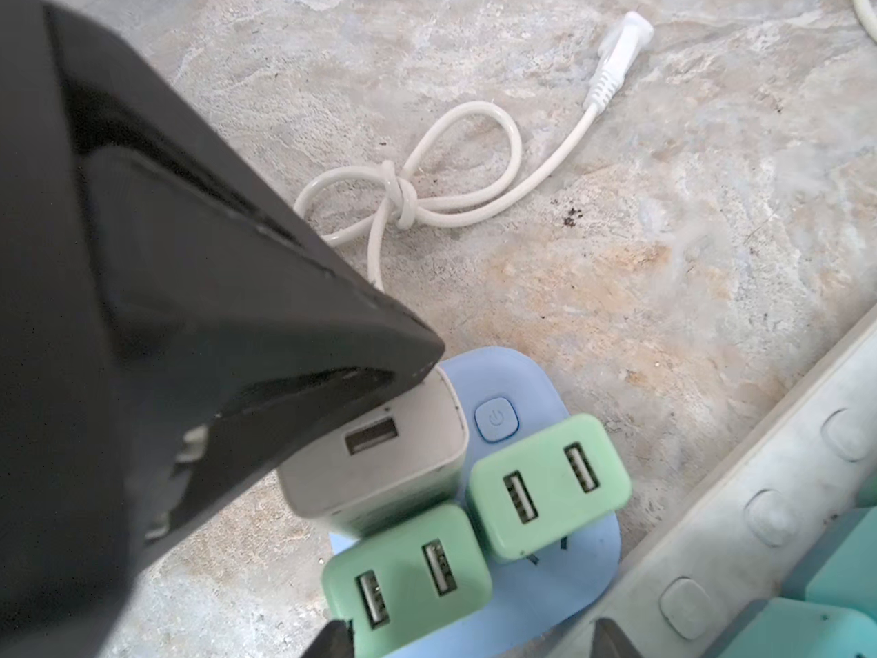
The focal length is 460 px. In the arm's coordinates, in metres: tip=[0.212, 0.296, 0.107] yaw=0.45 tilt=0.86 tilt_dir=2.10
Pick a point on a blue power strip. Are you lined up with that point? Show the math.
Blue power strip: at (509, 397)
Spot straight below the gripper: (483, 619)
Offset right in the picture ≈ 0.010 m
Offset up in the picture ≈ 0.073 m
Picture right, in the arm's axes = (cos(yaw), sin(yaw)) = (cos(0.45), sin(0.45)) = (0.900, 0.435)
Picture up, in the arm's axes = (-sin(yaw), cos(yaw)) = (-0.435, 0.900)
Move = offset right × picture right + offset up × picture up = 0.010 × (0.900, 0.435) + 0.073 × (-0.435, 0.900) = (-0.023, 0.070) m
Target = tip + move = (0.212, 0.296) + (-0.023, 0.070) = (0.189, 0.366) m
Length of the move = √((-0.023)² + 0.070²) = 0.074 m
Lined up (within 0.02 m)? 0.074 ≥ 0.02, so no
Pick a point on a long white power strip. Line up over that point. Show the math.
Long white power strip: at (720, 552)
Spot straight below the gripper: (483, 619)
Offset right in the picture ≈ 0.081 m
Offset up in the picture ≈ 0.020 m
Picture right, in the arm's axes = (cos(yaw), sin(yaw)) = (cos(0.45), sin(0.45)) = (0.900, 0.435)
Picture up, in the arm's axes = (-sin(yaw), cos(yaw)) = (-0.435, 0.900)
Move = offset right × picture right + offset up × picture up = 0.081 × (0.900, 0.435) + 0.020 × (-0.435, 0.900) = (0.064, 0.053) m
Target = tip + move = (0.212, 0.296) + (0.064, 0.053) = (0.276, 0.349) m
Length of the move = √(0.064² + 0.053²) = 0.083 m
Already lined up (within 0.02 m)? 0.083 ≥ 0.02, so no
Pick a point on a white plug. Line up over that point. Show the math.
White plug: at (629, 35)
Spot straight below the gripper: (483, 619)
Offset right in the picture ≈ 0.081 m
Offset up in the picture ≈ 0.274 m
Picture right, in the arm's axes = (cos(yaw), sin(yaw)) = (cos(0.45), sin(0.45)) = (0.900, 0.435)
Picture up, in the arm's axes = (-sin(yaw), cos(yaw)) = (-0.435, 0.900)
Move = offset right × picture right + offset up × picture up = 0.081 × (0.900, 0.435) + 0.274 × (-0.435, 0.900) = (-0.046, 0.282) m
Target = tip + move = (0.212, 0.296) + (-0.046, 0.282) = (0.166, 0.578) m
Length of the move = √((-0.046)² + 0.282²) = 0.286 m
Already lined up (within 0.02 m)? 0.286 ≥ 0.02, so no
